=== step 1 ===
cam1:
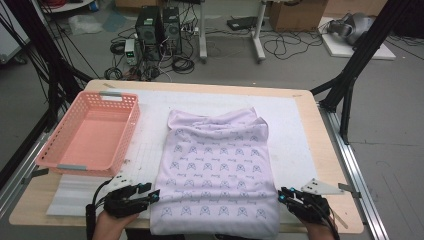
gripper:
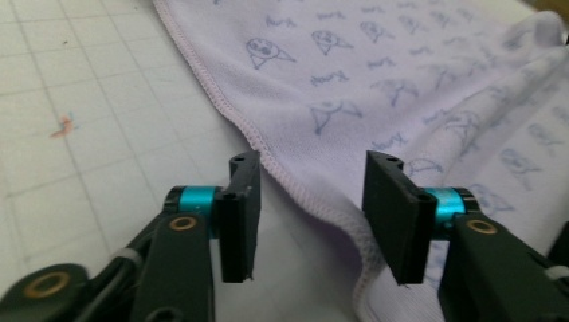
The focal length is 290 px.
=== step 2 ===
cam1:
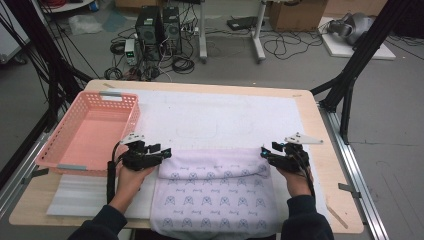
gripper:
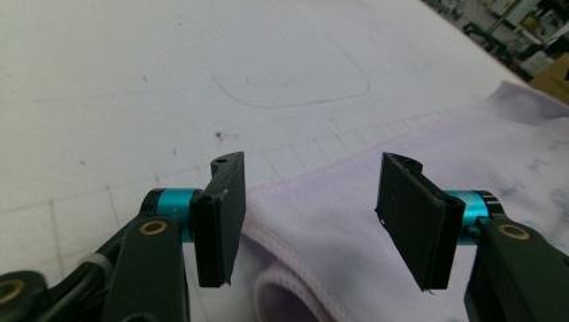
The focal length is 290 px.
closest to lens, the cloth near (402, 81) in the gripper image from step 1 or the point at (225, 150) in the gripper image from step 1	point at (225, 150) in the gripper image from step 1
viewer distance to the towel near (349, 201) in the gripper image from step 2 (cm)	16
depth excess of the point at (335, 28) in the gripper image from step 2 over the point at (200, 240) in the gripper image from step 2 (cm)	24
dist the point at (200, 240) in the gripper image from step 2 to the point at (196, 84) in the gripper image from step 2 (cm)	13
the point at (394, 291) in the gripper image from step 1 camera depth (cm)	10
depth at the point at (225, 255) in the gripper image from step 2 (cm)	7
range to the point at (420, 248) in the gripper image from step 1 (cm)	7
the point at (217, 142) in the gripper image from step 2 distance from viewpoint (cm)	16
